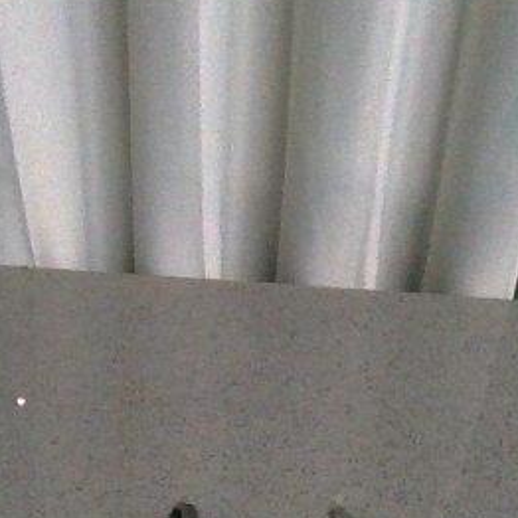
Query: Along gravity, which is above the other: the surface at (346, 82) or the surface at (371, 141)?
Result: The surface at (346, 82) is higher.
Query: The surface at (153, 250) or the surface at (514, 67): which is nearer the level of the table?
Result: It's the surface at (153, 250).
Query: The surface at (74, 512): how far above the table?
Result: Its height is 0.000 metres.
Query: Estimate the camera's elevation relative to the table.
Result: It's 0.306 metres up.
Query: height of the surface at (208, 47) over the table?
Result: Its height is 0.206 metres.
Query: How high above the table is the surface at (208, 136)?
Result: It's 0.138 metres up.
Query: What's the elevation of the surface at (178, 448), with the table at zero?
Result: Its height is 0.000 metres.
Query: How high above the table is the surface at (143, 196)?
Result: Its height is 0.084 metres.
